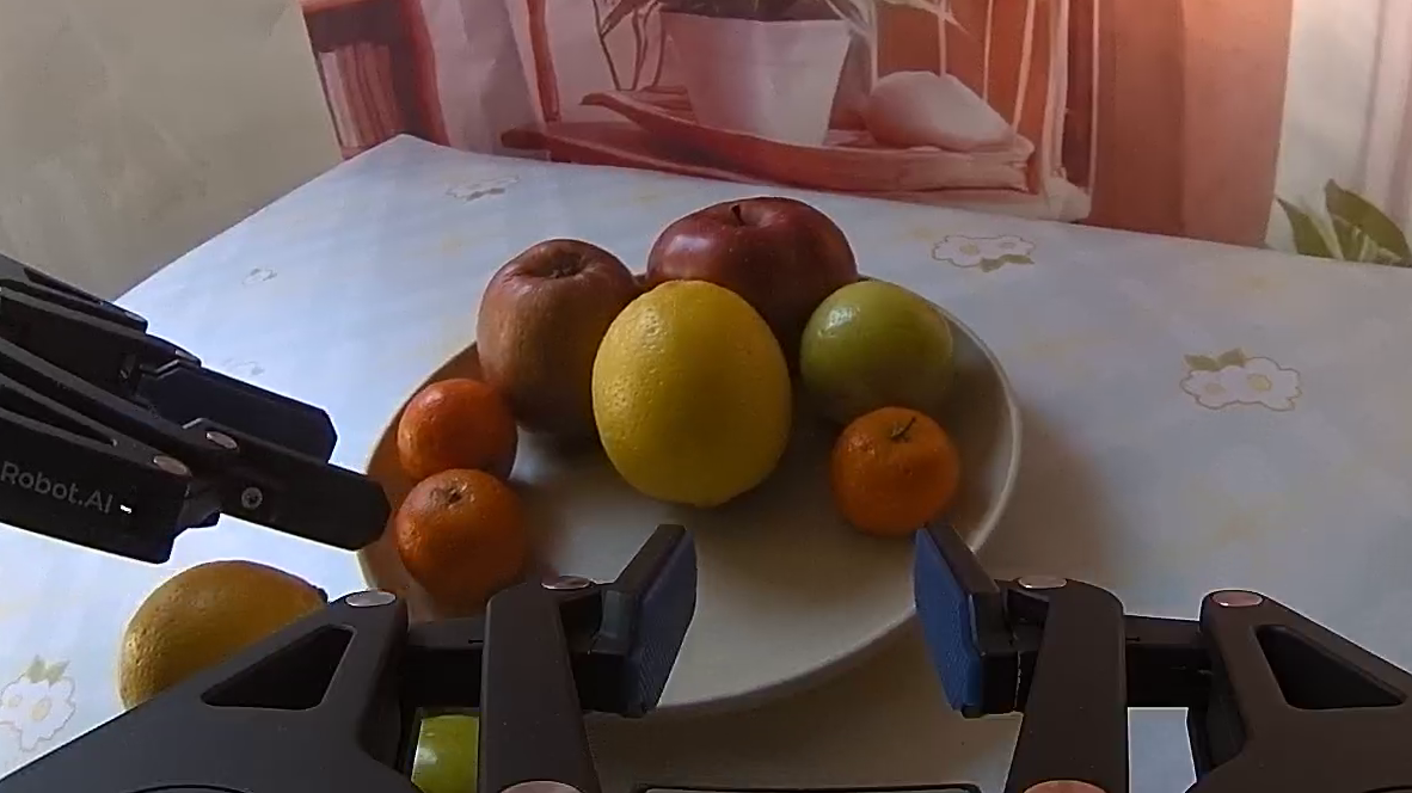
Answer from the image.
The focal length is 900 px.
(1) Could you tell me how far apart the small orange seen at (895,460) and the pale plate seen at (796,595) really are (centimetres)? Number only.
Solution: 4.3
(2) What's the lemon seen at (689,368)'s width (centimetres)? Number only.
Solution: 5.4
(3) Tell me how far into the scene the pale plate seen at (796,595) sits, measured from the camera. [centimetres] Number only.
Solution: 22.4
